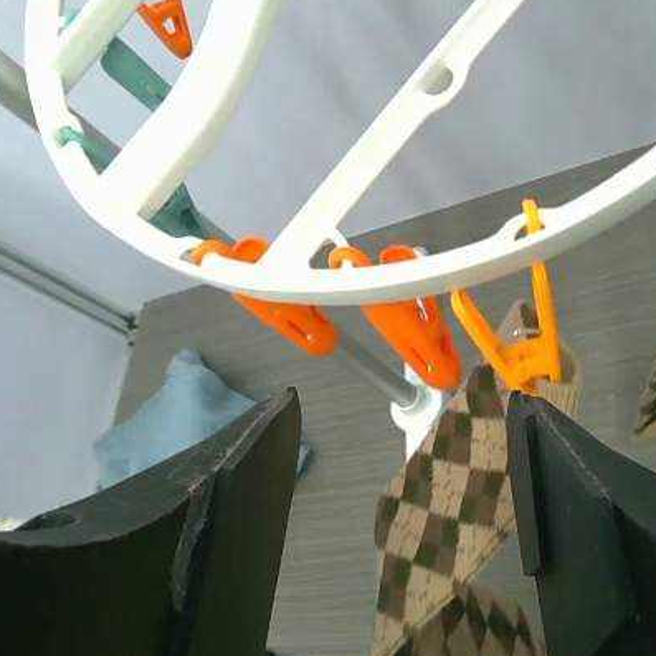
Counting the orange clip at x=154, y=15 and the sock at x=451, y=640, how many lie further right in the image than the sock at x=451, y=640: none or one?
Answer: none
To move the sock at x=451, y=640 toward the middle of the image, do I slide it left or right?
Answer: left
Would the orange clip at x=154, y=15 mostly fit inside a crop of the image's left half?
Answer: yes
